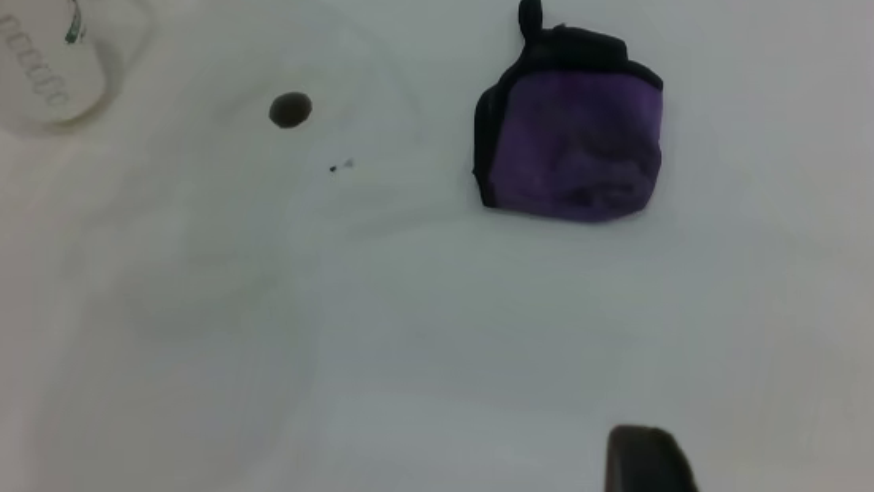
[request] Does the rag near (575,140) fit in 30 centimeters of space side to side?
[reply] Yes.
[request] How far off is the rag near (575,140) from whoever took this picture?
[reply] The rag near (575,140) sits about 56.7 centimeters away.
